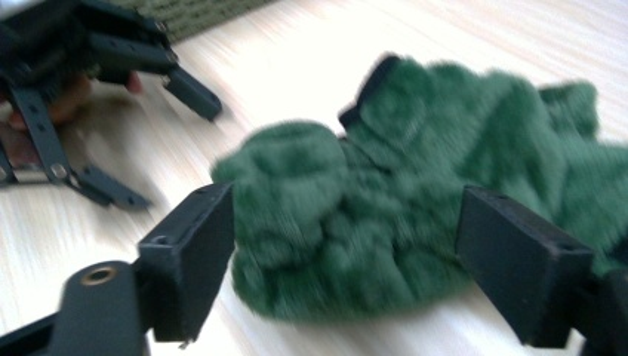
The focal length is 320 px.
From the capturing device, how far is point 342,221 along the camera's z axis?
0.16 meters

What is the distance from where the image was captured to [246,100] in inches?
10.02

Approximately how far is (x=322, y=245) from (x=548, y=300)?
10.0 centimetres

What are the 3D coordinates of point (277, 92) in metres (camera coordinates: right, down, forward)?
(-0.029, -0.068, 0.258)

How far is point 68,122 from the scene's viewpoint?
9.89 inches

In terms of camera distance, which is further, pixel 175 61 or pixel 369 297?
pixel 175 61

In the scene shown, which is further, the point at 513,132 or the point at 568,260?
the point at 513,132

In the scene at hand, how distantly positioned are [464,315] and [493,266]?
10.0 centimetres

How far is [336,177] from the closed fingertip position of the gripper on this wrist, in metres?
0.05

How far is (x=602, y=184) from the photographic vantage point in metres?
0.16

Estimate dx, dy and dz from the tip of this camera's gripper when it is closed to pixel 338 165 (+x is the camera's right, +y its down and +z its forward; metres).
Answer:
(0.004, -0.013, 0.051)

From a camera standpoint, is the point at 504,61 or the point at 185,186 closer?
the point at 185,186

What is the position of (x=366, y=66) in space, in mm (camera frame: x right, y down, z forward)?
(45, -94, 271)

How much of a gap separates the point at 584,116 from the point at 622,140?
0.07 metres

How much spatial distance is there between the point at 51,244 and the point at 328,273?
173mm

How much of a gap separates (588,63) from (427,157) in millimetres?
212

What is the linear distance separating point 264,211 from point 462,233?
3.06 inches

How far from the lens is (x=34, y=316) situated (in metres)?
0.17

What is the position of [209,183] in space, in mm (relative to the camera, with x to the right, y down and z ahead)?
(-69, 4, 213)

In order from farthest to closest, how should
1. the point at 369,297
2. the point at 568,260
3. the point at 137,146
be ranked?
1. the point at 137,146
2. the point at 369,297
3. the point at 568,260

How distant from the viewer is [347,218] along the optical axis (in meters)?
0.16

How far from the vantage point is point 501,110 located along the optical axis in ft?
0.54

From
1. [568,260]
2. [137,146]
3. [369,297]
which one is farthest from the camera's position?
[137,146]

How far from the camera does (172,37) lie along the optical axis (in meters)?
0.29

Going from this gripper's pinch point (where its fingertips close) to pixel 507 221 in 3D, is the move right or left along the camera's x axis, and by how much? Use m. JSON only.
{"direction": "right", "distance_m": 0.037}

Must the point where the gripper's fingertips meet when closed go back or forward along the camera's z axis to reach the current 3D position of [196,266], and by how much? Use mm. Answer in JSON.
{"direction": "back", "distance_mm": 42}

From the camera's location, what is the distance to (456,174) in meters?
0.16
